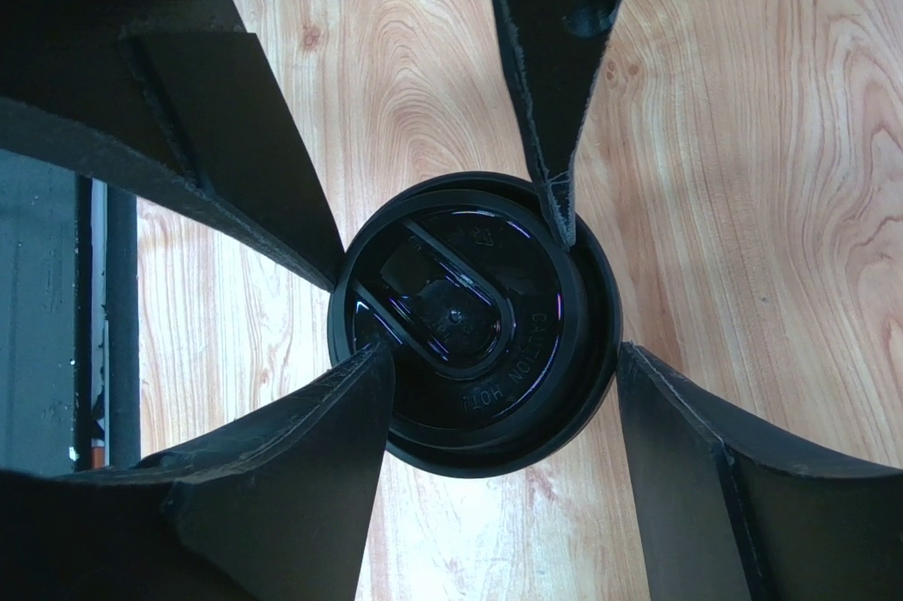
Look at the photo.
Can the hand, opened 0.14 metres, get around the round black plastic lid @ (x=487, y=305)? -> yep
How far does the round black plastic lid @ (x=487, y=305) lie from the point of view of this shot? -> roughly 5.7 inches
